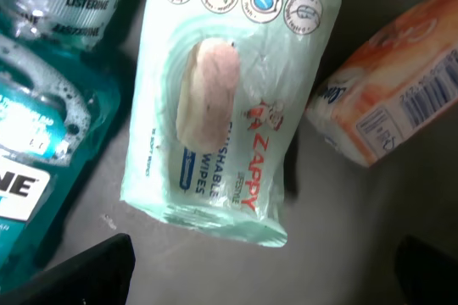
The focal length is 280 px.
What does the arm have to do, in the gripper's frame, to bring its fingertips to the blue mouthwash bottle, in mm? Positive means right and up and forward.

-73, 49, 25

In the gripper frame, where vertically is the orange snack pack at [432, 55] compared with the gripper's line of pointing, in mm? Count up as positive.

62

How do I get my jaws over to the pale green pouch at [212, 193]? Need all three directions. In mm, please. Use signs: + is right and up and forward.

-19, 9, 22

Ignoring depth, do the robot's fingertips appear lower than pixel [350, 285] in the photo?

no

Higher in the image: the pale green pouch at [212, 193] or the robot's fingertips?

the pale green pouch at [212, 193]

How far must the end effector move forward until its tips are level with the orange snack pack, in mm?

23

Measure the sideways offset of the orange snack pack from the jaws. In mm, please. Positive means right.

57

